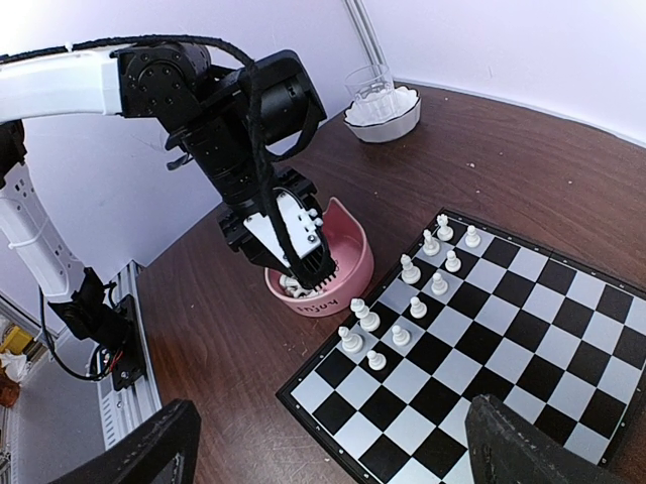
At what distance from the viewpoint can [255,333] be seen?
39.8 cm

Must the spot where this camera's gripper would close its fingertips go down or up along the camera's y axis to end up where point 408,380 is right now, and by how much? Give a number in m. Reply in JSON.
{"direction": "down", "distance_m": 0.067}

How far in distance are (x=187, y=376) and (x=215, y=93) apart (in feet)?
1.120

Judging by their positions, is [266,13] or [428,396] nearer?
[428,396]

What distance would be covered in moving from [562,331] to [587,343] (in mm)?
26

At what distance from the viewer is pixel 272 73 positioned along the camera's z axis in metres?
0.245

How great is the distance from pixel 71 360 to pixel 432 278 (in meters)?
0.680

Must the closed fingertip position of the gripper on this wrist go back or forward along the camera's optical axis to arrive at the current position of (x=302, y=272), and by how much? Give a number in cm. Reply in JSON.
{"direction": "forward", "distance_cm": 18.4}

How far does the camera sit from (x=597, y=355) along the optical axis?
0.686ft

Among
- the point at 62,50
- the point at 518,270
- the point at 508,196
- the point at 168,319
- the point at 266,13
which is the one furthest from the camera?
the point at 266,13

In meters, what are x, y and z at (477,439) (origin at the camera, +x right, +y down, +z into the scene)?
(0.044, 0.058, 0.082)

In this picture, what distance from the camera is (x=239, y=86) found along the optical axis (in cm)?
24.5

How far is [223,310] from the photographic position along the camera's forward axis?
450 mm

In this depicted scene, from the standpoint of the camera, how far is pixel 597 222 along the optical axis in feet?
0.977

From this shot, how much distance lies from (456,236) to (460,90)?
0.395 metres

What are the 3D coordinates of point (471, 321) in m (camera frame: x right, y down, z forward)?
(0.129, 0.074, 0.284)

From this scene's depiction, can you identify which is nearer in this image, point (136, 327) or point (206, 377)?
point (206, 377)

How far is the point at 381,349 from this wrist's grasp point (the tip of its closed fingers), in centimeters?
22.3

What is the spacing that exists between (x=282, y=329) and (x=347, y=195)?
22.1 centimetres

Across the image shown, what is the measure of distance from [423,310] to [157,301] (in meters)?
0.438

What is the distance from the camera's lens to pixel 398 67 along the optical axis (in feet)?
2.368

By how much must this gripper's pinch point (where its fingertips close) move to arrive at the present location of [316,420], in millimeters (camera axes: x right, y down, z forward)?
(-12, 110, 188)

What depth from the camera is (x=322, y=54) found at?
68.5 centimetres

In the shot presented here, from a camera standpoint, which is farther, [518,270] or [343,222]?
[343,222]

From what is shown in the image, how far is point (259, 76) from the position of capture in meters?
0.242

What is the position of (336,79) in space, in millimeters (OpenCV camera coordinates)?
(19, -368, 730)

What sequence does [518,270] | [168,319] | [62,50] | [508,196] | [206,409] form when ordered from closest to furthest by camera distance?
[62,50] < [518,270] < [206,409] < [508,196] < [168,319]
